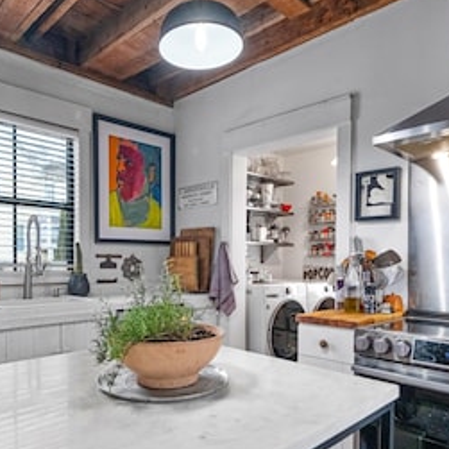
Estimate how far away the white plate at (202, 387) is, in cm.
101.5
